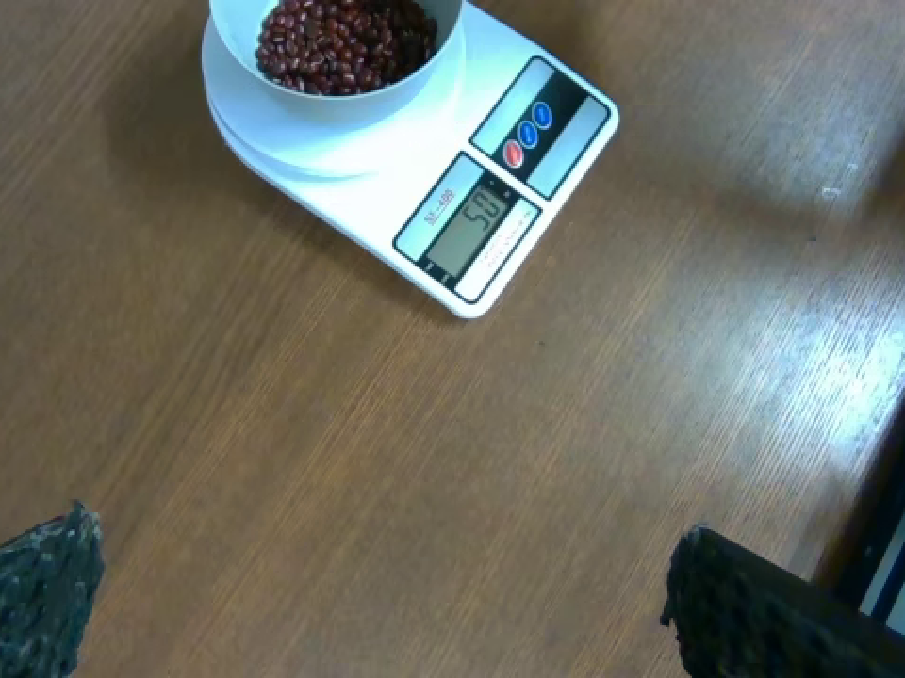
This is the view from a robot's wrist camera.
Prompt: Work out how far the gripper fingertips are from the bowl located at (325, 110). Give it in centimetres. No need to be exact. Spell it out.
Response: twenty-four centimetres

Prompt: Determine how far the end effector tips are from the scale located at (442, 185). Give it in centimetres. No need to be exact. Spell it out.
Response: twenty-six centimetres

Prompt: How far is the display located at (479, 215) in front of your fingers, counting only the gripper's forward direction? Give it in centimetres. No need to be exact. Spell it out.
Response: twenty-six centimetres

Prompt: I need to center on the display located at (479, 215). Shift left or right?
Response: right

